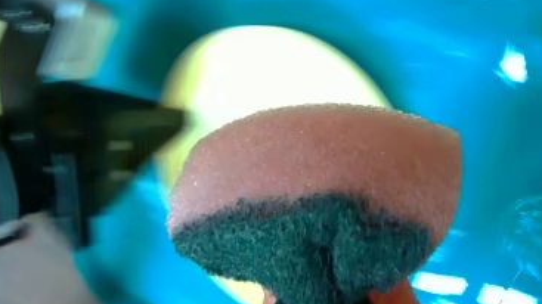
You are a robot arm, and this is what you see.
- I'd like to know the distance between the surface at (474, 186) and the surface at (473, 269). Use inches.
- 1.8 in
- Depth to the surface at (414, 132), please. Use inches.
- 3.5 in
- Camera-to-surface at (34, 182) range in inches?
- 10.3 in
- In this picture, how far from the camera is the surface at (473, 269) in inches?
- 9.4 in
